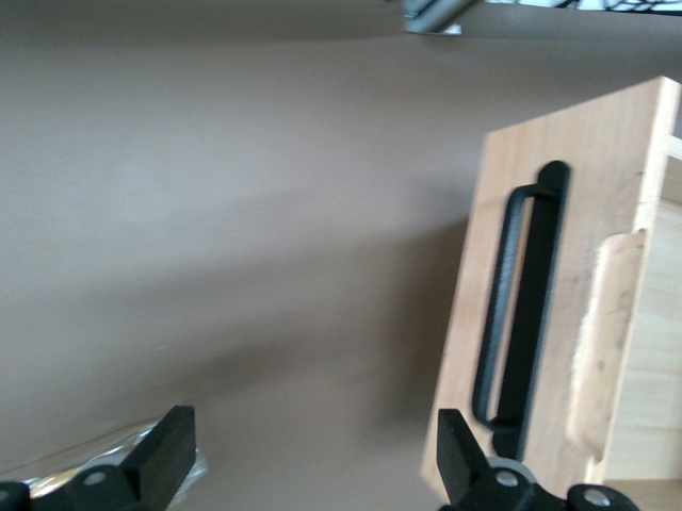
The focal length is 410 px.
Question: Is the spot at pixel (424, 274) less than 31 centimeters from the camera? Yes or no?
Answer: no

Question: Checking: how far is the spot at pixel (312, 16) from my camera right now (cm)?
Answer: The spot at pixel (312, 16) sits about 46.3 centimeters away.

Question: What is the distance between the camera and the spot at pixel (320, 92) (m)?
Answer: The spot at pixel (320, 92) sits about 0.477 meters away.

